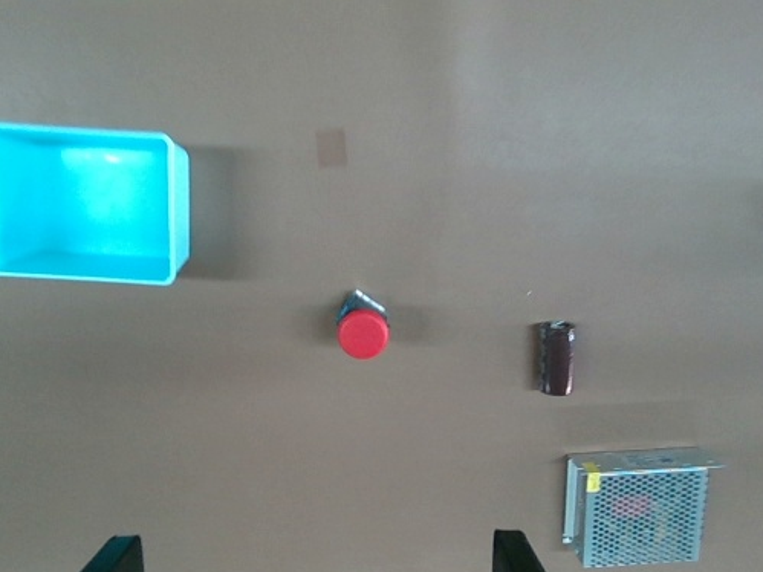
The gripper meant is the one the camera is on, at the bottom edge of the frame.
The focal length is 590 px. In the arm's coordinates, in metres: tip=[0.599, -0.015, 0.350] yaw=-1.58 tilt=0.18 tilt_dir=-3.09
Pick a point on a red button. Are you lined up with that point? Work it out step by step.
Red button: at (363, 331)
Going straight down, the gripper lands at: (343, 285)
Error right in the picture: about 0.015 m
Error up in the picture: about -0.021 m
Picture right, in the arm's axes = (cos(yaw), sin(yaw)) = (cos(-1.58), sin(-1.58)) = (-0.009, -1.000)
Picture up, in the arm's axes = (-sin(yaw), cos(yaw)) = (1.000, -0.009)
Move = error right * picture right + error up * picture up = 0.015 * (-0.009, -1.000) + (-0.021) * (1.000, -0.009) = (-0.021, -0.015) m
Target = tip + move = (0.599, -0.015) + (-0.021, -0.015) = (0.578, -0.030) m
Length of the move = sqrt((-0.021)^2 + (-0.015)^2) = 0.026 m
Lined up (within 0.02 m)? 0.026 >= 0.02, so no
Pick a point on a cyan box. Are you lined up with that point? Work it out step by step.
Cyan box: at (81, 269)
Going straight down, the gripper lands at: (343, 285)
Error right in the picture: about -0.203 m
Error up in the picture: about 0.026 m
Picture right, in the arm's axes = (cos(yaw), sin(yaw)) = (cos(-1.58), sin(-1.58)) = (-0.009, -1.000)
Picture up, in the arm's axes = (-sin(yaw), cos(yaw)) = (1.000, -0.009)
Move = error right * picture right + error up * picture up = -0.203 * (-0.009, -1.000) + 0.026 * (1.000, -0.009) = (0.028, 0.203) m
Target = tip + move = (0.599, -0.015) + (0.028, 0.203) = (0.627, 0.188) m
Length of the move = sqrt(0.028^2 + 0.203^2) = 0.205 m
Lined up (within 0.02 m)? 0.205 >= 0.02, so no
